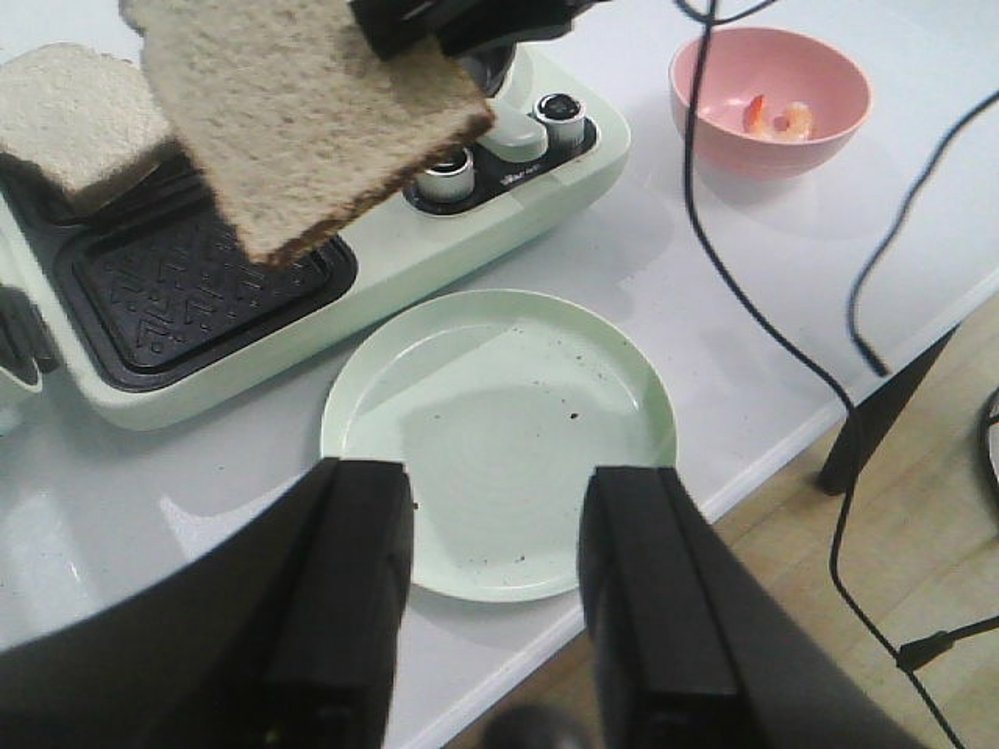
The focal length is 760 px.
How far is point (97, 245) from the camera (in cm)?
42.0
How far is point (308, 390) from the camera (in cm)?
43.1
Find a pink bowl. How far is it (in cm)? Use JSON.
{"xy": [785, 66], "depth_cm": 56.8}
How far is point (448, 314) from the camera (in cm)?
45.0
